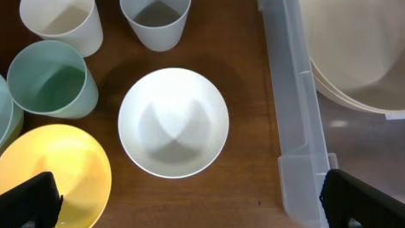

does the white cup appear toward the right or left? left
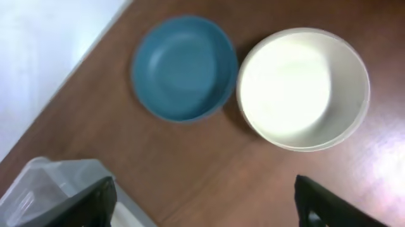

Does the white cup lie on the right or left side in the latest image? right
